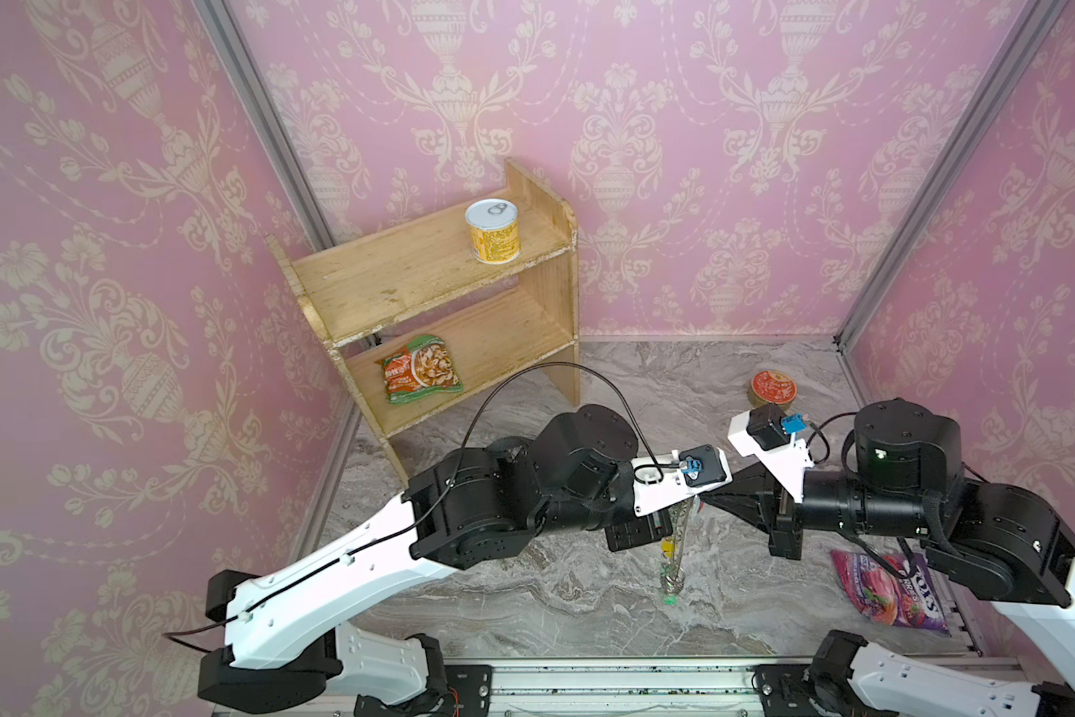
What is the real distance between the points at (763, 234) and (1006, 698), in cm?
84.5
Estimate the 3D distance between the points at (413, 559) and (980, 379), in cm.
96.4
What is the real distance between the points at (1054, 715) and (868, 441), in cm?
37.0
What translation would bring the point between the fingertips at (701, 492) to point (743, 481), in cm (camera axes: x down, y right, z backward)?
-2.1, 3.2, 4.3
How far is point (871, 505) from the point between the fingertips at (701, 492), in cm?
16.3
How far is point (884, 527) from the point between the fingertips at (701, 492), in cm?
17.2
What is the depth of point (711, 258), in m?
1.094
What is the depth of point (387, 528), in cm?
37.7
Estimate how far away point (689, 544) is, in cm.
89.9
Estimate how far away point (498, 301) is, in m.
1.015
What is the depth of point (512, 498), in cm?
40.6
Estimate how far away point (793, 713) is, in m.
0.723
